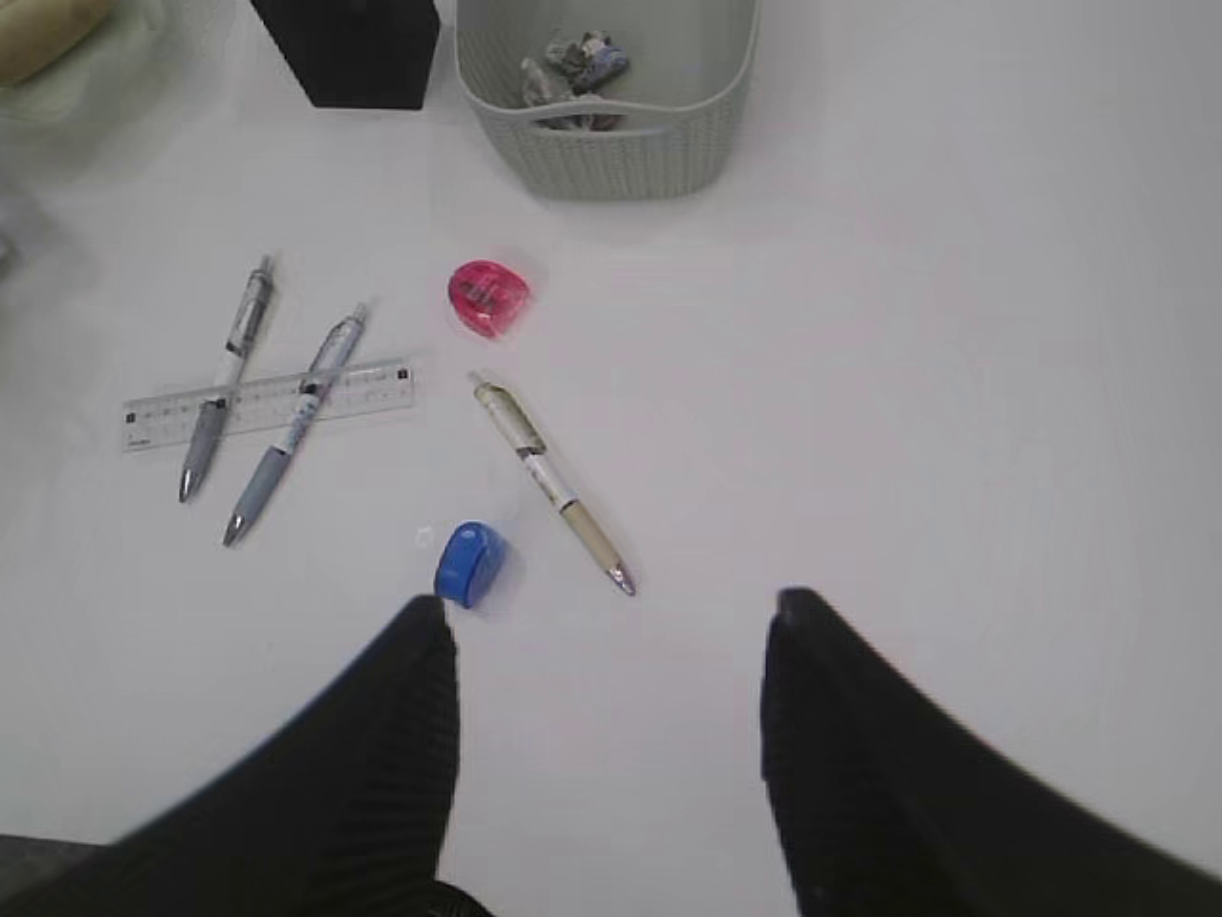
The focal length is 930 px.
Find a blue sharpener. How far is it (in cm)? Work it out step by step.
Location: (472, 558)
Edge pixels: (452, 598), (488, 526)
Span in pixels = √((488 - 452)² + (598 - 526)²) = 80 px
Physical span ≈ 3.7 cm
Depth = focal length × physical span / span in pixels = 930 × 3.7 / 80 = 43.0 cm
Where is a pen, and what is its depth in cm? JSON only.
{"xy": [499, 402], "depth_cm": 49.4}
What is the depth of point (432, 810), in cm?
10.4
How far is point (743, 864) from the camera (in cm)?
41.0
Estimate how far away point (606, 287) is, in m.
0.522
